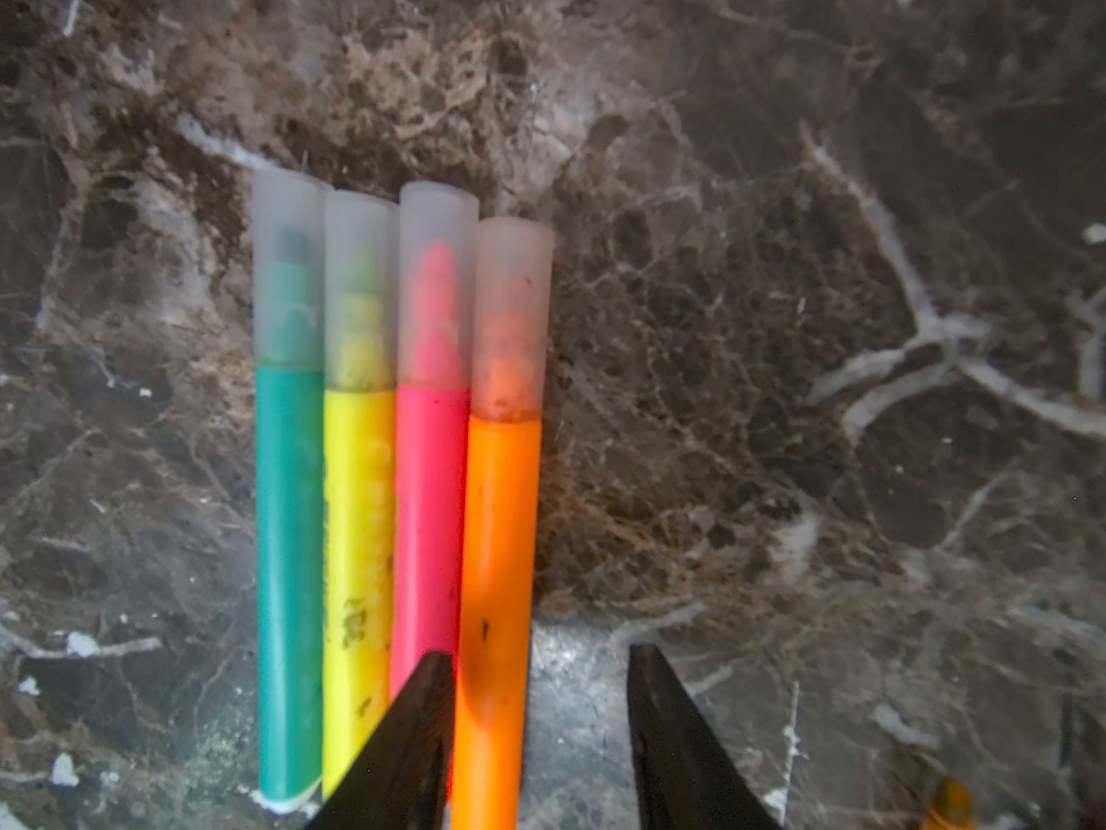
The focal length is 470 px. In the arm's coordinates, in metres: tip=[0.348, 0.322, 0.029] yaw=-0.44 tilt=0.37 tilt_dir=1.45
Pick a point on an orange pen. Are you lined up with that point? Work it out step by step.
Orange pen: at (502, 588)
Going straight down, the gripper lands at: (550, 628)
Error right in the picture ≈ -0.009 m
Error up in the picture ≈ 0.016 m
Picture right, in the arm's axes = (cos(yaw), sin(yaw)) = (cos(-0.44), sin(-0.44)) = (0.905, -0.426)
Picture up, in the arm's axes = (-sin(yaw), cos(yaw)) = (0.426, 0.905)
Move = error right × picture right + error up × picture up = -0.009 × (0.905, -0.426) + 0.016 × (0.426, 0.905) = (-0.001, 0.018) m
New position = tip + move = (0.348, 0.322) + (-0.001, 0.018) = (0.347, 0.340) m
Length of the move = √((-0.001)² + 0.018²) = 0.018 m
Lined up (within 0.02 m)? 0.018 < 0.02, so yes
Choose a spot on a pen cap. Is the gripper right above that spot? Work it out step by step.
Pen cap: at (511, 395)
Going straight down, the gripper lands at: (550, 628)
Error right in the picture ≈ -0.007 m
Error up in the picture ≈ 0.053 m
Picture right, in the arm's axes = (cos(yaw), sin(yaw)) = (cos(-0.44), sin(-0.44)) = (0.905, -0.426)
Picture up, in the arm's axes = (-sin(yaw), cos(yaw)) = (0.426, 0.905)
Move = error right × picture right + error up × picture up = -0.007 × (0.905, -0.426) + 0.053 × (0.426, 0.905) = (0.016, 0.051) m
New position = tip + move = (0.348, 0.322) + (0.016, 0.051) = (0.364, 0.373) m
Length of the move = √(0.016² + 0.051²) = 0.053 m
Lined up (within 0.02 m)? 0.053 ≥ 0.02, so no
